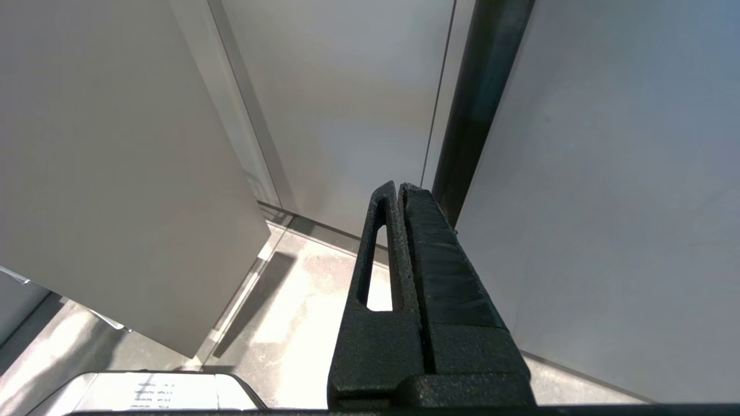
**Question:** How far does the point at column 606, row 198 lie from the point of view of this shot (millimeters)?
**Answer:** It's about 347 millimeters away.

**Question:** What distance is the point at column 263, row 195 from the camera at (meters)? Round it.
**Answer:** It's 0.83 meters away.

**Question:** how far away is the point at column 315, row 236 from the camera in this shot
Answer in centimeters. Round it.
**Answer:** Around 90 centimeters.

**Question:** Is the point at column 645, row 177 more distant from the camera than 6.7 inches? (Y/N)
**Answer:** Y

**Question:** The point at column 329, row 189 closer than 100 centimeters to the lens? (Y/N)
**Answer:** Y

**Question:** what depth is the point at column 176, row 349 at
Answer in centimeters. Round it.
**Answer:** About 66 centimeters from the camera.

